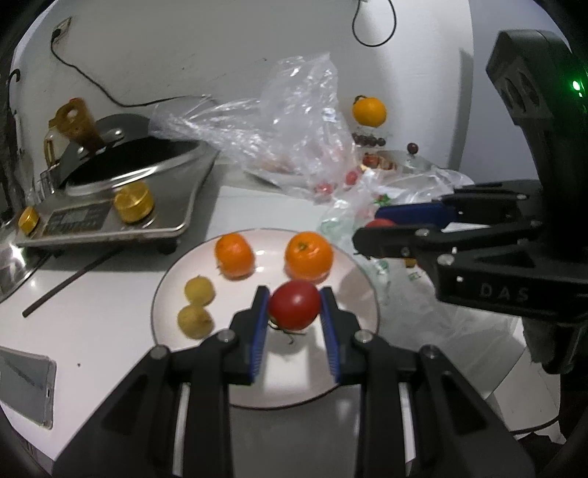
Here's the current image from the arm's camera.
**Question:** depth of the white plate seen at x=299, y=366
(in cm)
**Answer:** 13.9 centimeters

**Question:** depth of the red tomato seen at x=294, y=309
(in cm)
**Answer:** 10.3 centimeters

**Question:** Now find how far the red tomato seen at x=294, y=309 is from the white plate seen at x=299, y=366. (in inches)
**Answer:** 2.7 inches

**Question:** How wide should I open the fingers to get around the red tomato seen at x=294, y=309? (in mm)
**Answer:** 28 millimeters

